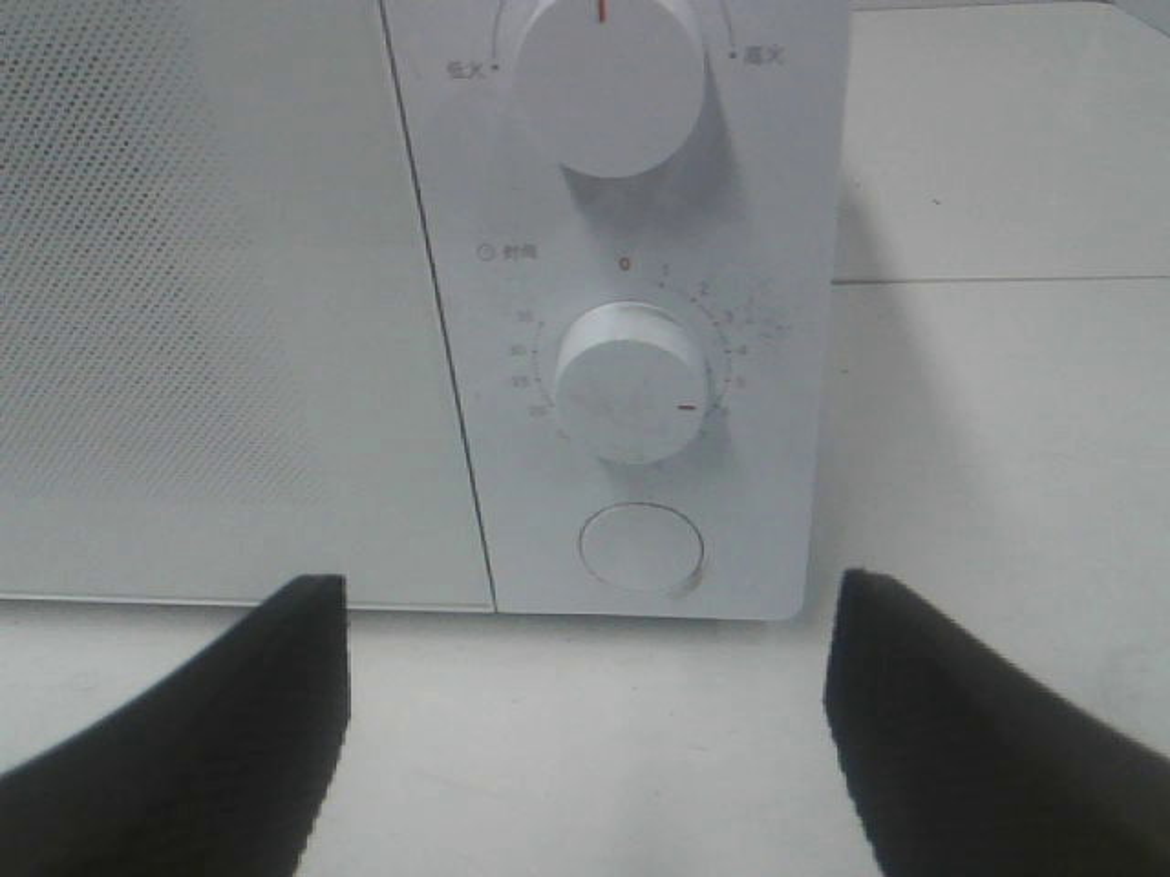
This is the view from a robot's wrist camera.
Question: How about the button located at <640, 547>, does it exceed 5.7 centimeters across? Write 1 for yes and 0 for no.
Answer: 0

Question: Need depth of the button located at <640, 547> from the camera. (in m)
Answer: 0.267 meters

